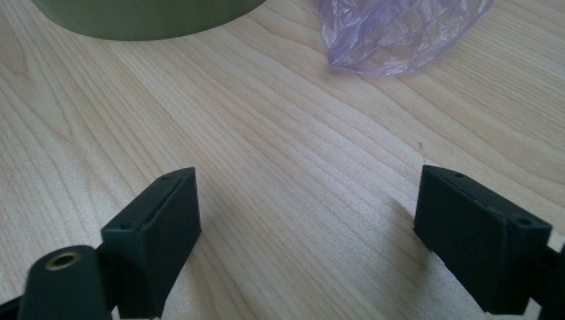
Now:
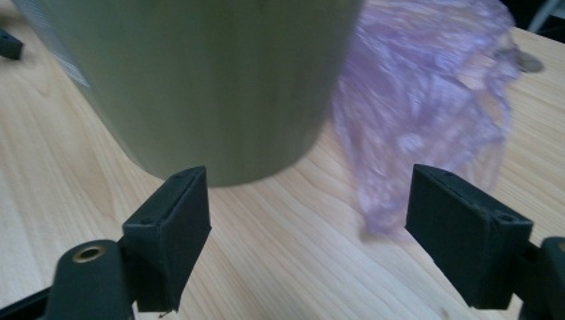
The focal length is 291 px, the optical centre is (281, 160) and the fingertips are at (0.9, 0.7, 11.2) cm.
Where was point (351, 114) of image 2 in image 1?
out of view
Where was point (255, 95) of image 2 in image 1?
out of view
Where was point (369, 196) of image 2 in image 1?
[334, 29]
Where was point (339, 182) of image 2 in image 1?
[301, 26]
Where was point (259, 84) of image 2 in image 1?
out of view
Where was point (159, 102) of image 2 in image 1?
out of view
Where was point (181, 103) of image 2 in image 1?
out of view
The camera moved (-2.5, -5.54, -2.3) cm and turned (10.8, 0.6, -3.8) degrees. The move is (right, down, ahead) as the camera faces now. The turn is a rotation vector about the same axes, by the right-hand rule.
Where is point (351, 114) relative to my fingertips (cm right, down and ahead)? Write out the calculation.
Match in image 1: out of view, so can't triangulate
Depth by eye ≈ 23.7 cm
Right of the camera = (x - centre x) · depth / focal length = (351 - 281) · 23.7 / 291 = 5.7 cm
Down from the camera = (y - centre y) · depth / focal length = (114 - 160) · 23.7 / 291 = -3.7 cm
From the fingertips = (right, down, depth) - fingertips = (5.7, -3.7, 23.7) - (0.9, 0.7, 11.2) = (4.8, -4.4, 12.5) cm
Between the fingers? no
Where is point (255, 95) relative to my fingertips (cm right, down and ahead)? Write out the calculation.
Match in image 1: out of view, so can't triangulate
Depth by eye ≈ 13.4 cm
Right of the camera = (x - centre x) · depth / focal length = (255 - 281) · 13.4 / 291 = -1.2 cm
Down from the camera = (y - centre y) · depth / focal length = (95 - 160) · 13.4 / 291 = -3.0 cm
From the fingertips = (right, down, depth) - fingertips = (-1.2, -3.0, 13.4) - (0.9, 0.7, 11.2) = (-2.1, -3.7, 2.2) cm
Between the fingers? no
